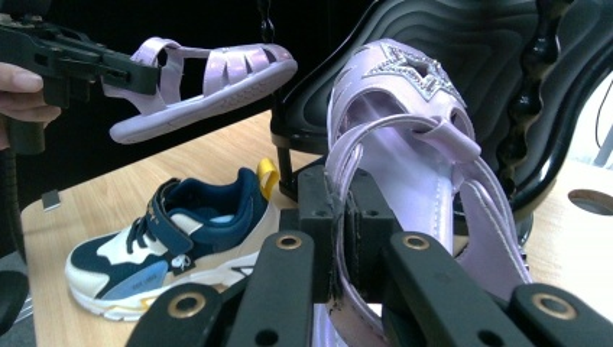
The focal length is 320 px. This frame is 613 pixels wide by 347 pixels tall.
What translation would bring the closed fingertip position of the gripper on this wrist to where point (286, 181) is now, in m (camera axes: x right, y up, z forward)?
(-0.034, -0.005, 0.305)

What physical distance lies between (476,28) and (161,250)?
0.38 meters

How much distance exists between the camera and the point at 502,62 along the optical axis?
28.8 centimetres

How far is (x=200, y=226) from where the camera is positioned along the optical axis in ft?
0.85

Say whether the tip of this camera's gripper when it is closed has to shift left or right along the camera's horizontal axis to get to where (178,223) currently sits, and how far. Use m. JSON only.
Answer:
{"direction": "left", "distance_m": 0.114}

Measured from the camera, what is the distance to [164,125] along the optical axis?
27.3cm

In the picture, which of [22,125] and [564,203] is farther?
[564,203]

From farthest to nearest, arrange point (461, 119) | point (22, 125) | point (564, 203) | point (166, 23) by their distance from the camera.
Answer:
point (166, 23) > point (564, 203) > point (22, 125) > point (461, 119)

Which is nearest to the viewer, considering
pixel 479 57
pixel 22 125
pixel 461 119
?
pixel 461 119

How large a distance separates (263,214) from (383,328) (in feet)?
0.70

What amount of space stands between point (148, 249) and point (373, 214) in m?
0.25

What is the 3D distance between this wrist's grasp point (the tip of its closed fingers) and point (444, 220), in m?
0.05

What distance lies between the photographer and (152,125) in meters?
0.27

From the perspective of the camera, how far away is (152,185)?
0.47m

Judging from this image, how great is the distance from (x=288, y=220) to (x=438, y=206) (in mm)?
70

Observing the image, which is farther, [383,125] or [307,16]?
[307,16]

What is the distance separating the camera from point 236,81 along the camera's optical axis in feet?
0.86

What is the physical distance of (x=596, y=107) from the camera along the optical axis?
1.53 metres

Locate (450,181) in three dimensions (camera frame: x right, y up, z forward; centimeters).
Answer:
(6.2, -0.4, 13.5)

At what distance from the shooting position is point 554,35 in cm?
15.1

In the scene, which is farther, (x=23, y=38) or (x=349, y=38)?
(x=349, y=38)

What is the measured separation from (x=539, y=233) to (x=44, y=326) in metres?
0.49

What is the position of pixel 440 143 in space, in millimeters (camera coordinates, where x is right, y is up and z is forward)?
(52, 11, 121)

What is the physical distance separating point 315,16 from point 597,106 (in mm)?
1437

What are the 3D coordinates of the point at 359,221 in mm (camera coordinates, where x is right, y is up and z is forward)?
(13, -12, 79)

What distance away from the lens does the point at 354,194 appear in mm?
91

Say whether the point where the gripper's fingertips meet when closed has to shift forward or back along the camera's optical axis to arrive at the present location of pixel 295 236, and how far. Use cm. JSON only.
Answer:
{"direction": "back", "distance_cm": 3.9}
